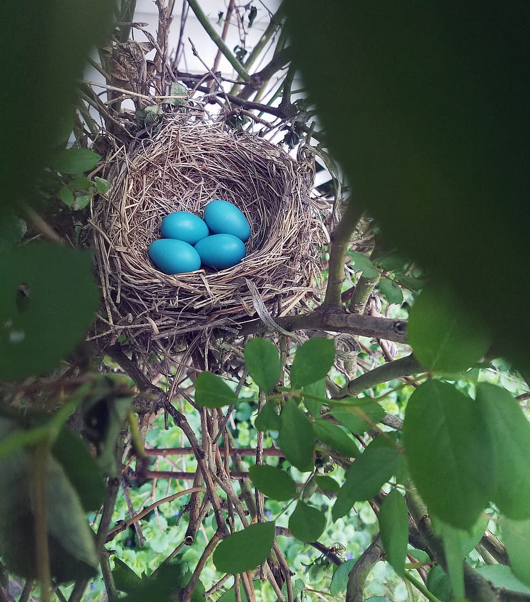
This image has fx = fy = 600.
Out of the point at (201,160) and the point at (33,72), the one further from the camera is the point at (201,160).
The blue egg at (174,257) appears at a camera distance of 13.0 in.
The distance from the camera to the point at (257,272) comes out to 11.9 in.
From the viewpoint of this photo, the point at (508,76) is 3.7 in away.
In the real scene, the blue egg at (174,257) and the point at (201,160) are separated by 2.9 in, point to point.
